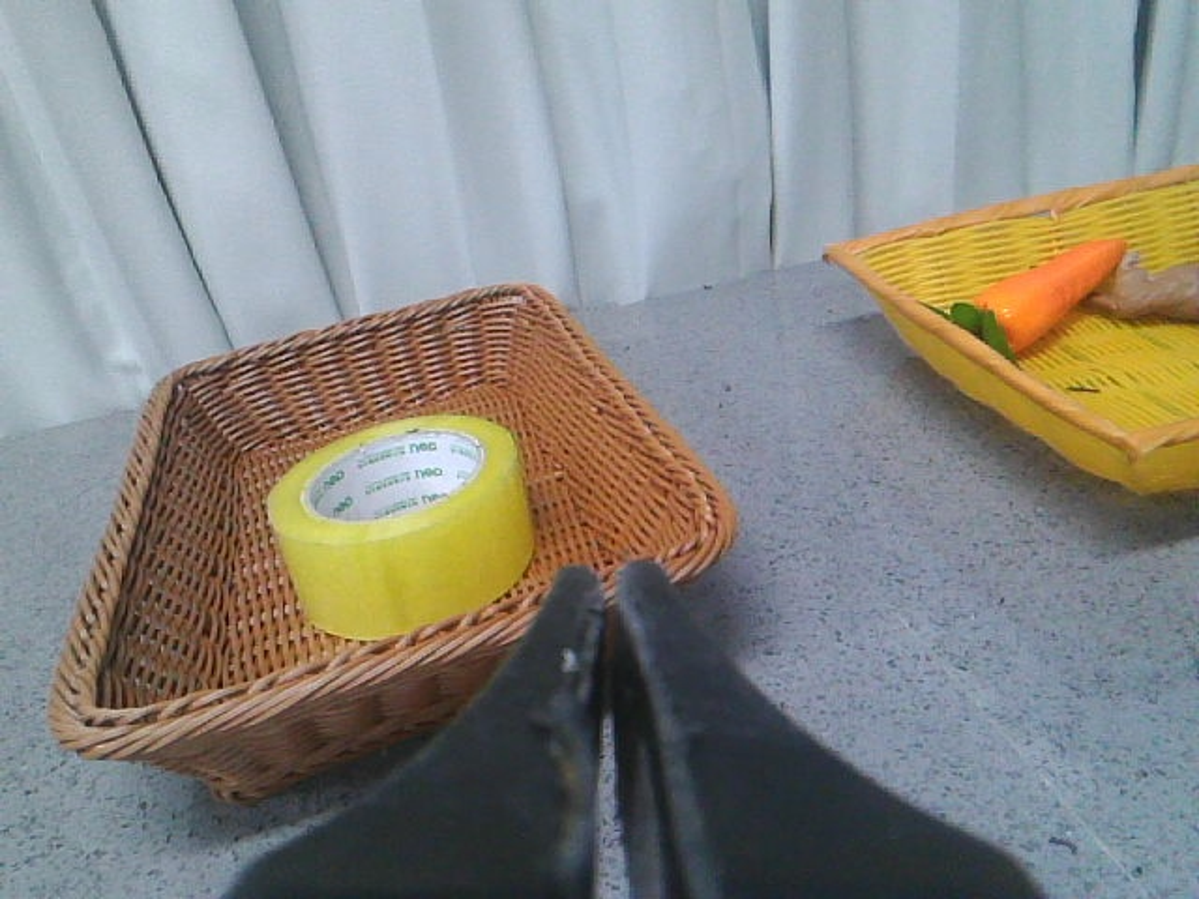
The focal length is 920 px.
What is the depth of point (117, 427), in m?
0.66
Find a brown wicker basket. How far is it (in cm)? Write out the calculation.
Position in the image: (193, 673)
Opposite edges: (65, 647), (648, 406)
Size in pixels = √((648 − 65)² + (647 − 406)²) = 631 px
Actual size ≈ 24.7 cm
Depth = focal length × actual size ÷ size in pixels = 920 × 24.7 ÷ 631 = 36.0 cm
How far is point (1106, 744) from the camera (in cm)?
30.9
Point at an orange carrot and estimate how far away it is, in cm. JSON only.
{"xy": [1031, 300], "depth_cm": 52.9}
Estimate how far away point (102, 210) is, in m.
0.61
